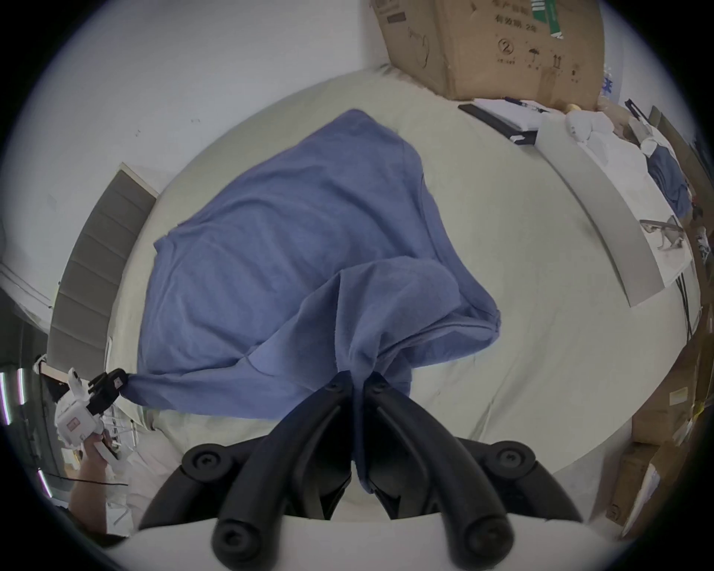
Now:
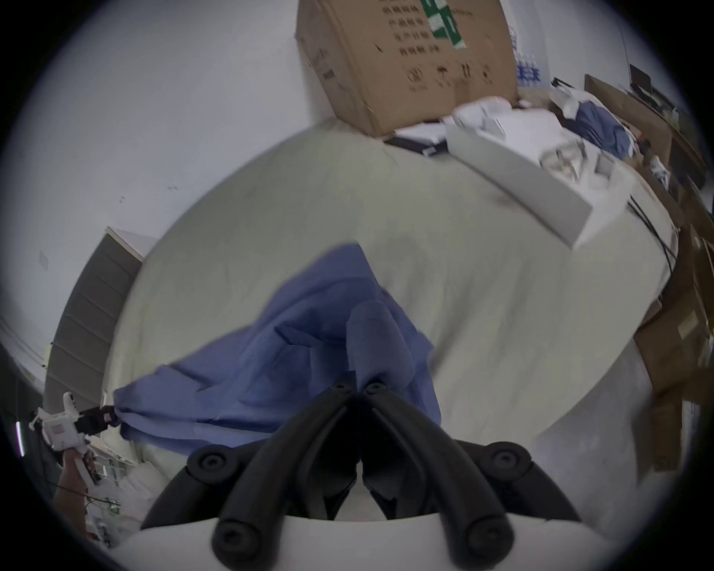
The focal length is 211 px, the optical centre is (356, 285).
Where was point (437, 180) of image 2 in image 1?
[527, 178]
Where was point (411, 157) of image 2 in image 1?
[496, 137]
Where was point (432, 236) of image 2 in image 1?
[523, 249]
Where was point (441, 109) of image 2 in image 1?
[524, 92]
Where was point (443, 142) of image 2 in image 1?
[532, 132]
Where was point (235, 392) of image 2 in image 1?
[273, 384]
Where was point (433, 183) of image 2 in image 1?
[523, 180]
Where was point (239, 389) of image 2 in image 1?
[278, 383]
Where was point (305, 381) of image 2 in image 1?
hidden
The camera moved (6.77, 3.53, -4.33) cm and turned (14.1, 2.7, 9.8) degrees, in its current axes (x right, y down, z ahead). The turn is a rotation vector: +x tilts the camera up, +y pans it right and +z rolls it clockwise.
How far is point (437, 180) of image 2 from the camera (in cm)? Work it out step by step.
Match in image 1: (527, 178)
Lens distortion: too large to triangulate
Estimated depth ≈ 27.7 cm
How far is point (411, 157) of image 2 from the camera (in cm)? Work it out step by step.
Match in image 1: (496, 137)
Lens distortion: too large to triangulate
Estimated depth ≈ 33.6 cm
